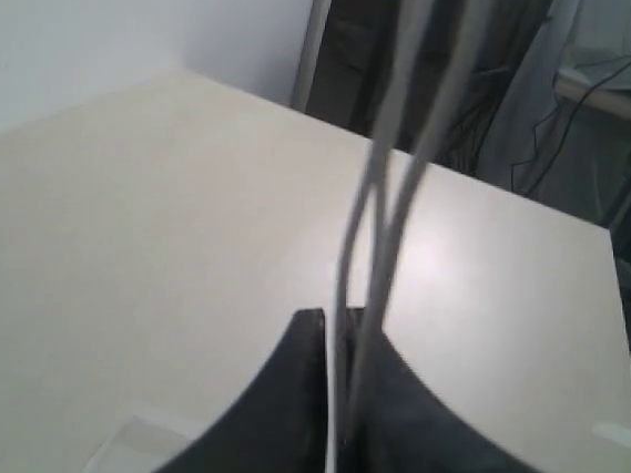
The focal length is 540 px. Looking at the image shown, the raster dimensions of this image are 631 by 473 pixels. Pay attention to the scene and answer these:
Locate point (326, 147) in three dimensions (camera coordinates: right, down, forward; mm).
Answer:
(16, -128, 779)

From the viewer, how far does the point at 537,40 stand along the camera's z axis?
248.7 cm

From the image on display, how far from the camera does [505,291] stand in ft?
1.954

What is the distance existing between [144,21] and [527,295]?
2.006ft

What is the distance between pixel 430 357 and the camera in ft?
1.600

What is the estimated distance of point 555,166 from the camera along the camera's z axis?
5.934 feet

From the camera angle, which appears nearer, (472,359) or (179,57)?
(472,359)

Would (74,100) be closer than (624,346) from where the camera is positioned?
No

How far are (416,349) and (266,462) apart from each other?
442mm

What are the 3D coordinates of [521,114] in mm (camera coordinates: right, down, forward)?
(859, -508, 2240)

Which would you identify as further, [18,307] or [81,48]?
[81,48]

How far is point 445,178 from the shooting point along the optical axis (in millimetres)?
787

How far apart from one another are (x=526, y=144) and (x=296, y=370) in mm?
2039

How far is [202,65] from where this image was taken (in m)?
0.950

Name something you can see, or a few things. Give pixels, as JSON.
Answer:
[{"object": "cable", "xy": [408, 192]}]

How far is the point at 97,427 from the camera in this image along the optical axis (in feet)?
1.198

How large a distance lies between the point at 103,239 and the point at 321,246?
0.214 meters

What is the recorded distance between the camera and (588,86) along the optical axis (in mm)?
1573
